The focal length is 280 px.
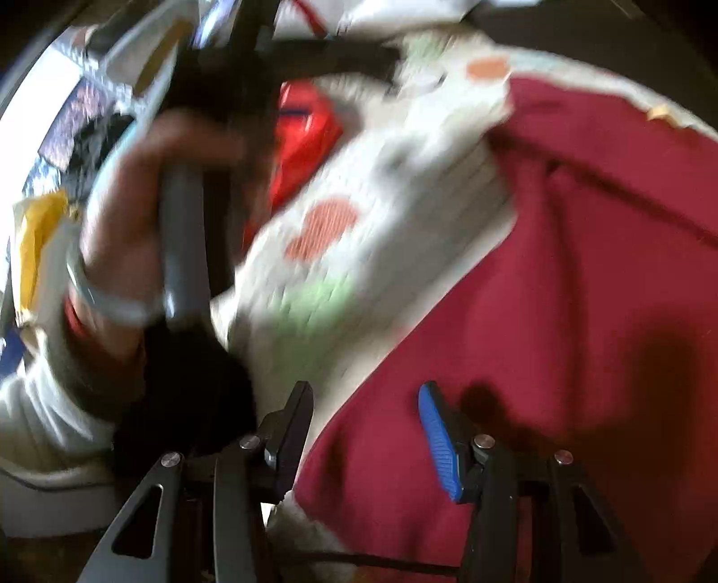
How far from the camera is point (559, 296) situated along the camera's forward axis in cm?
11.6

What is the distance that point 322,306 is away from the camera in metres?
0.25

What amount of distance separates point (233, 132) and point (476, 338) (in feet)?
0.53

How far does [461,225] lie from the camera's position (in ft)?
0.71

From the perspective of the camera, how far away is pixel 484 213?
0.682 ft

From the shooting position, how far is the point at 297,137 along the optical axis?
1.094 feet

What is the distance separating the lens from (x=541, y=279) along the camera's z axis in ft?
0.40

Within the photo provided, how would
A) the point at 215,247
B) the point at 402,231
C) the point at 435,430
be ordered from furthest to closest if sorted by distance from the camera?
the point at 402,231 → the point at 215,247 → the point at 435,430

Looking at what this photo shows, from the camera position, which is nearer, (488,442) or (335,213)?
(488,442)

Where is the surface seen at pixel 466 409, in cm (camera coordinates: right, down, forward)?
(5.4, 4.7, 12.7)

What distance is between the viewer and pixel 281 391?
23.3 centimetres

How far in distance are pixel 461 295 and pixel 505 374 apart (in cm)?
5.5

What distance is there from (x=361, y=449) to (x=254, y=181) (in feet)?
0.52

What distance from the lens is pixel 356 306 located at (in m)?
0.23

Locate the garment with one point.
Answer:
(561, 278)

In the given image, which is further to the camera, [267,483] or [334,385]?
[334,385]

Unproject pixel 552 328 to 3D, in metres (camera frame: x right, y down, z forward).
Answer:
(0.095, 0.006, 0.112)

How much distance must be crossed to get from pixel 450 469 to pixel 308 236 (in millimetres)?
284
